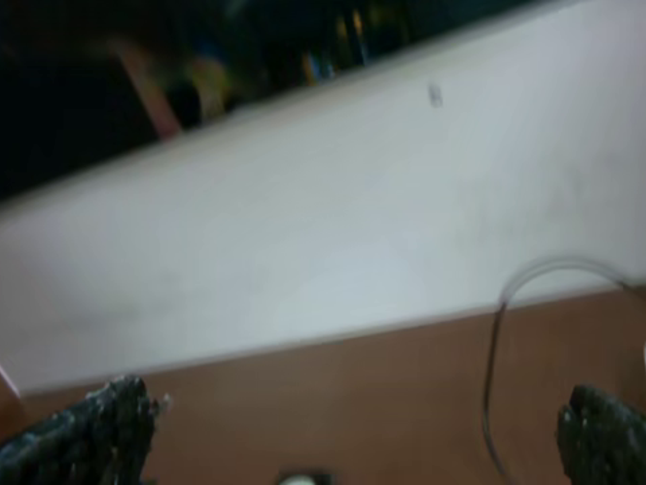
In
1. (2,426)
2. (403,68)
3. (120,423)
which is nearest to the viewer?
(120,423)

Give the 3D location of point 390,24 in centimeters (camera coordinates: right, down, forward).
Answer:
(9.5, -30.2, 59.7)

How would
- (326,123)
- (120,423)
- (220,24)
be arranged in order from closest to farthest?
(120,423) < (326,123) < (220,24)

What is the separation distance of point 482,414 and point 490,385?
47 mm

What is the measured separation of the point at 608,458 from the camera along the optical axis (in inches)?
2.93

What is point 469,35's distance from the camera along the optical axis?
21.53 inches

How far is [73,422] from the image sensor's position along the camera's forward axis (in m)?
0.075

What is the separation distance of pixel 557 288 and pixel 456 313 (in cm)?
15.6

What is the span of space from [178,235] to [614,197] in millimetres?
682

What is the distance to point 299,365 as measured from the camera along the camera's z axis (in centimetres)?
71.7

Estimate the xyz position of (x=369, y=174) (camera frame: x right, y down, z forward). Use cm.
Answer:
(7.0, -10.1, 64.6)

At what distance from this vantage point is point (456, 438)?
1.505 ft

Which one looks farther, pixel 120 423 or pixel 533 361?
pixel 533 361

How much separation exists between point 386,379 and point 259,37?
0.563 m

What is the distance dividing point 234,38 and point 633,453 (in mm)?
852

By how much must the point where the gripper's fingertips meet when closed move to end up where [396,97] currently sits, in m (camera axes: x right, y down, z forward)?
(0.094, -0.235, 0.502)

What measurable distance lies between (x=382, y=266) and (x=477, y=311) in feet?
0.542

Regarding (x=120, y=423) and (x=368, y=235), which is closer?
(x=120, y=423)

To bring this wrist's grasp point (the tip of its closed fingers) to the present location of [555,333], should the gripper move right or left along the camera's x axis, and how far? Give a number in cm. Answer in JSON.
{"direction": "right", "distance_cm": 30.2}

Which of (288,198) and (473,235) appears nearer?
(473,235)

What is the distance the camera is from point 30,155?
3.337 ft

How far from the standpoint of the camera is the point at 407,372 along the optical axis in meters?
0.595

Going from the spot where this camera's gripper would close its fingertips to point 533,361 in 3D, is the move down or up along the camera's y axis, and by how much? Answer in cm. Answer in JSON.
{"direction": "down", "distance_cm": 11.4}

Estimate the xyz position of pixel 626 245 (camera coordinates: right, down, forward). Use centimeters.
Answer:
(43.2, 0.5, 58.2)

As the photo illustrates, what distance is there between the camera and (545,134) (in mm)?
560

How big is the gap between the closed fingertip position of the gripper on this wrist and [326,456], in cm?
46.3

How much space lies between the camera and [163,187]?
0.748m
